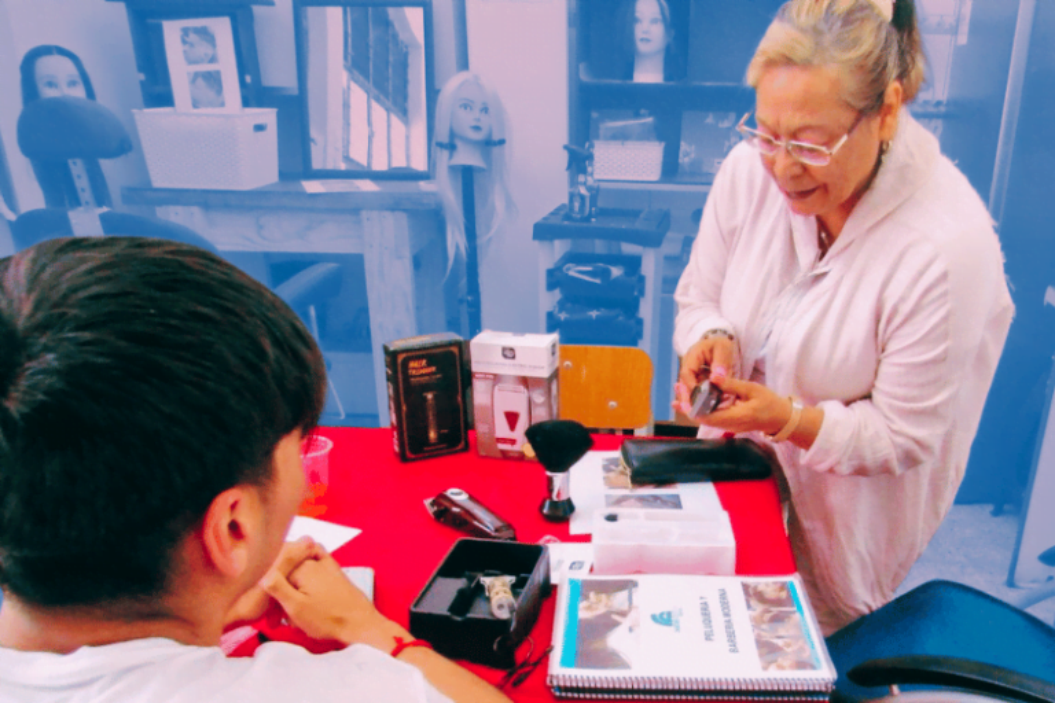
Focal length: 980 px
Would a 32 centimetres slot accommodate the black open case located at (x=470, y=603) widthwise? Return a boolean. True
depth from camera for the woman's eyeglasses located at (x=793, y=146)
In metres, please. 1.234 metres.
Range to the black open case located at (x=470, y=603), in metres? 1.040 metres.
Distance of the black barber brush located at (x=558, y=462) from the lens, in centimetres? 120.2 centimetres.
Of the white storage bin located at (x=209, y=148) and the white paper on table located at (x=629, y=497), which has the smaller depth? The white paper on table.
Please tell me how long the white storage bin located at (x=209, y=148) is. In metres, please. 0.344 metres.
